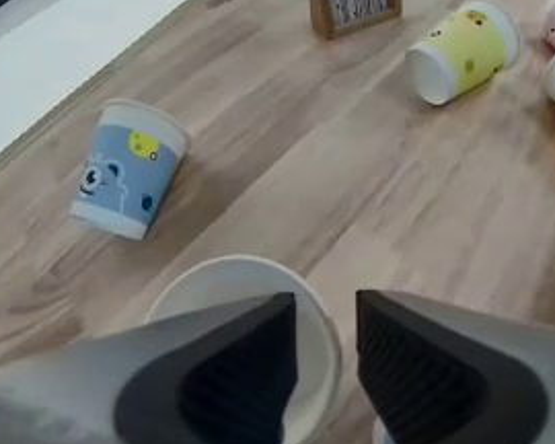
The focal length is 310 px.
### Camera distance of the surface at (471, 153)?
about 20.4 cm

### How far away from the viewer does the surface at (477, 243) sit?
about 18.1 cm

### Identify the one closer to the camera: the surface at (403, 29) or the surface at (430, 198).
the surface at (430, 198)

